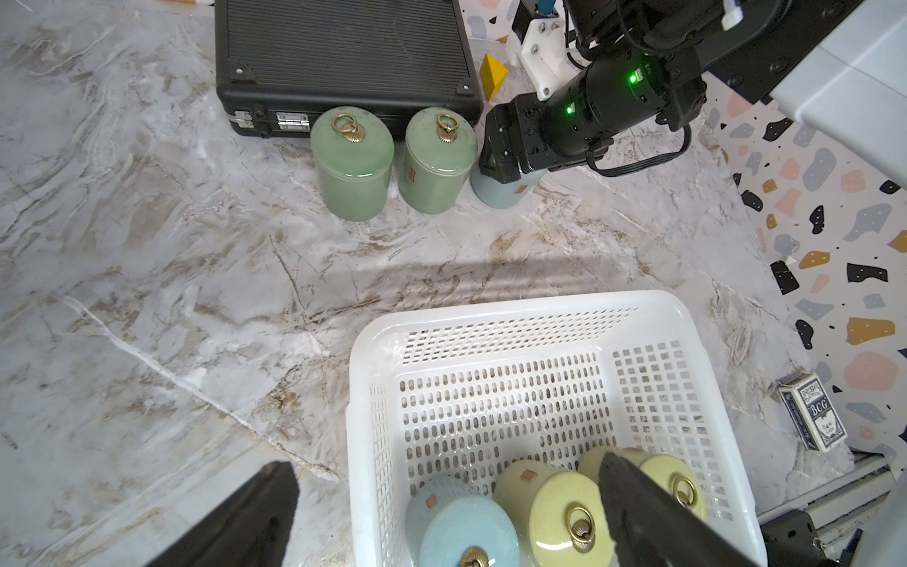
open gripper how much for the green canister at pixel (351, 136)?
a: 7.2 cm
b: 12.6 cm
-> a: 7.2 cm
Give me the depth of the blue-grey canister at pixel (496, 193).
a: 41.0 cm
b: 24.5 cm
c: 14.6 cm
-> a: 41.0 cm
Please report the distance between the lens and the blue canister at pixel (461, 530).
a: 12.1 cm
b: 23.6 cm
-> b: 23.6 cm
